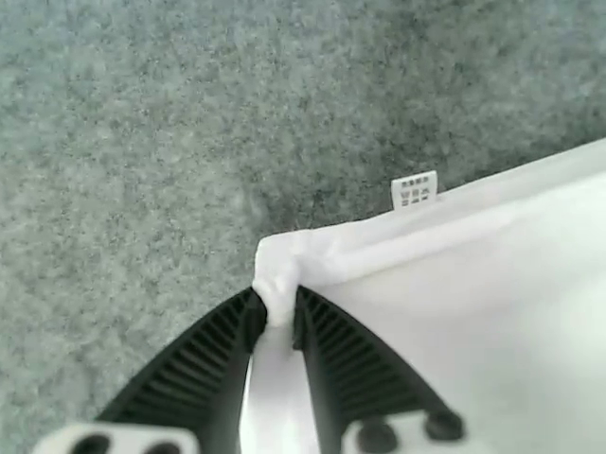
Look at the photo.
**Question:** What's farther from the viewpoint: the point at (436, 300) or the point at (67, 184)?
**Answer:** point at (67, 184)

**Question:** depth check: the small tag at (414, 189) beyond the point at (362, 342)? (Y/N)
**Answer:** Y

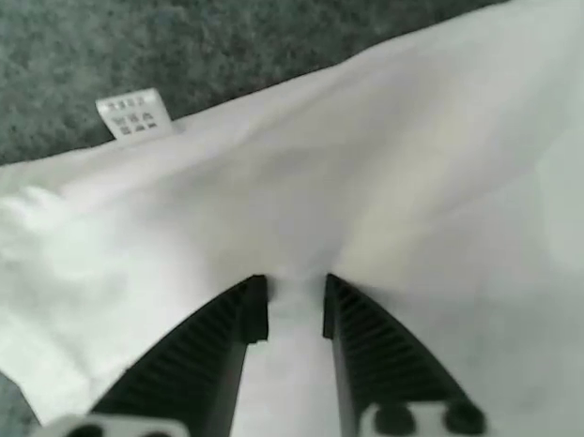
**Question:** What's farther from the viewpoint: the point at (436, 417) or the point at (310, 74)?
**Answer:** point at (310, 74)

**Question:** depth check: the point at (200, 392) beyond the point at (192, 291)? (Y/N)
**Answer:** N

